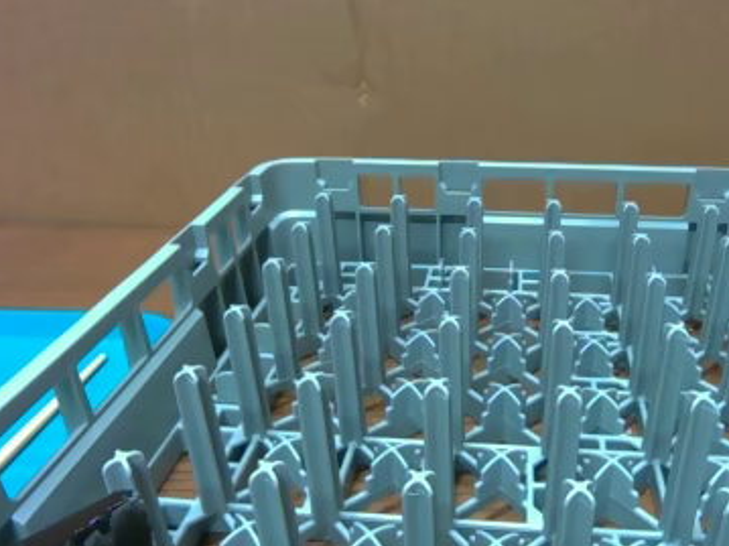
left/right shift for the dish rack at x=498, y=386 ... right: 1.8 cm
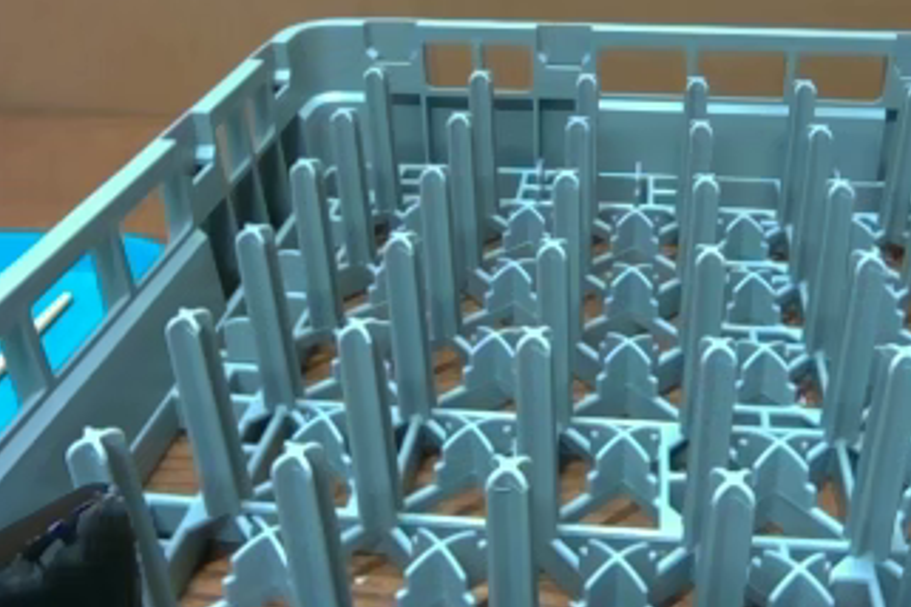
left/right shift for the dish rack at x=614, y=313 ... right: 1.7 cm
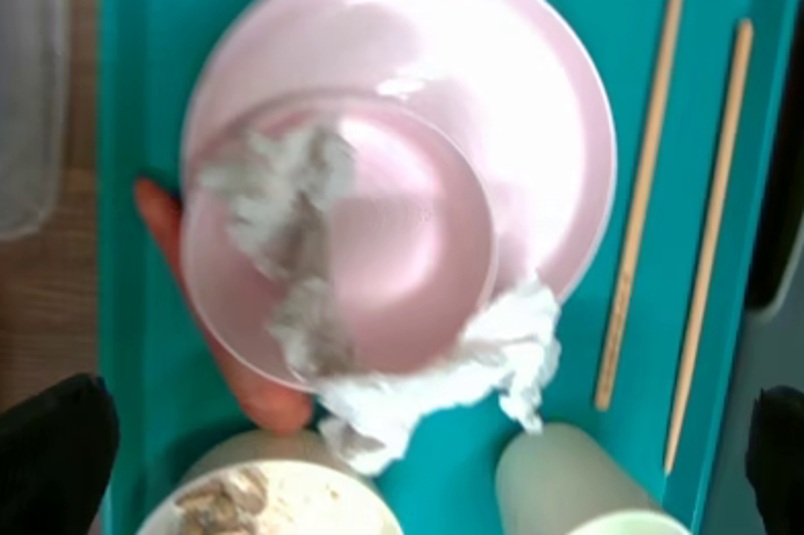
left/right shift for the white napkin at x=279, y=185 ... left: 5.6 cm
